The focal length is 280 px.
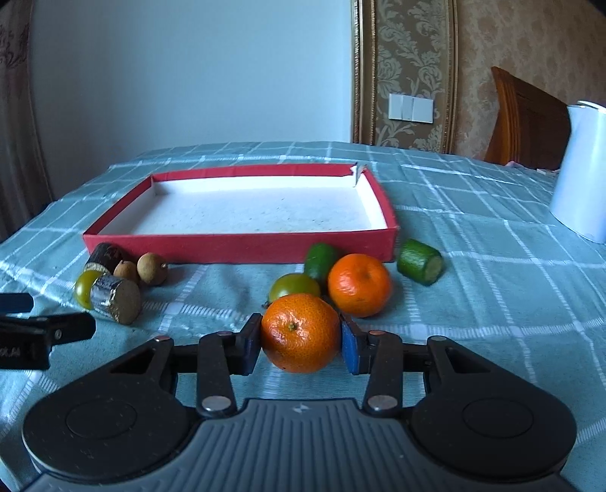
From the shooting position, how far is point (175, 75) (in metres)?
0.726

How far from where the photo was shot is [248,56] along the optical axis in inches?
28.75

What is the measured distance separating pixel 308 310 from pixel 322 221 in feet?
0.658

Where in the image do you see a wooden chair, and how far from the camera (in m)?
[527, 121], 0.791 m

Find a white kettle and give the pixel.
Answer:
[583,170]

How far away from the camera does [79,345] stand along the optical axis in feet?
0.513

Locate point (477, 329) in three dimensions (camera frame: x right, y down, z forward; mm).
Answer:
(129, 56, 172)

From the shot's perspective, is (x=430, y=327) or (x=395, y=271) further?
(x=395, y=271)

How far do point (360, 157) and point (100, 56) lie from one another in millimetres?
961

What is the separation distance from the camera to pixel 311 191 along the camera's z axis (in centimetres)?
37.4

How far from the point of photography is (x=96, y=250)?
211 mm

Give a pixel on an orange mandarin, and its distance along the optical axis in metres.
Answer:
[301,333], 0.114 metres

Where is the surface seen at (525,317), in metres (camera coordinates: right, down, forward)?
(0.186, 0.054, 0.175)

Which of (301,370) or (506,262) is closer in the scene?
(301,370)

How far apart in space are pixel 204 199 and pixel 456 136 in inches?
39.48

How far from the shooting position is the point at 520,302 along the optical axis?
191mm

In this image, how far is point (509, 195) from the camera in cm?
41.4

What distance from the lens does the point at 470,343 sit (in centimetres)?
16.2

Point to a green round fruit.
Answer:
(294, 286)

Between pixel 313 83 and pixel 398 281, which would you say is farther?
pixel 313 83

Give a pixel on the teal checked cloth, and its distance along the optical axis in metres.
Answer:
(492, 265), 0.238 metres

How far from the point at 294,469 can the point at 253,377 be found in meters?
0.121

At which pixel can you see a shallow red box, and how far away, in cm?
(242, 248), 23.3 cm
